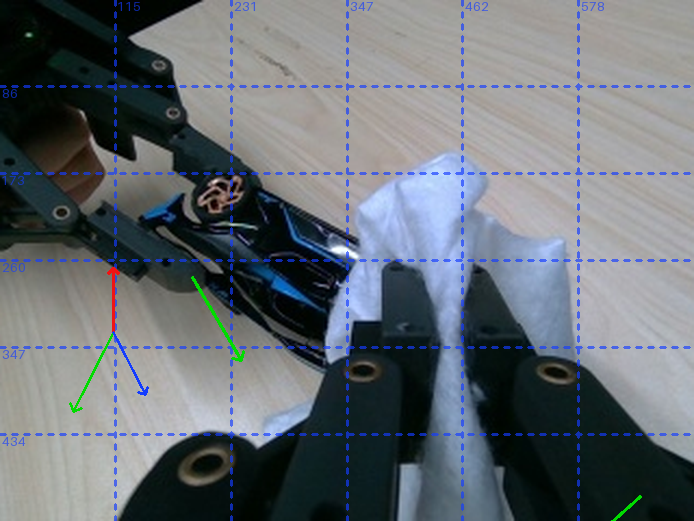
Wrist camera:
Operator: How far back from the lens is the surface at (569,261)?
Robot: 19.0 centimetres
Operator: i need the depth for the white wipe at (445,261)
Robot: 9.1 centimetres
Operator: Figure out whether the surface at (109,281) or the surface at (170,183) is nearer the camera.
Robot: the surface at (109,281)
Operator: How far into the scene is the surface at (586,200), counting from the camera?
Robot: 20.6 centimetres
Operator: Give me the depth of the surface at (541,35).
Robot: 29.5 centimetres
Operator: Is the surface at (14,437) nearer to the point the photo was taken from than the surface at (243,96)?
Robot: yes
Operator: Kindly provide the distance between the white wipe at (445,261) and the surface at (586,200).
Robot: 14.9 centimetres
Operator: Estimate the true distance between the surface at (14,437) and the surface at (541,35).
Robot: 35.4 centimetres
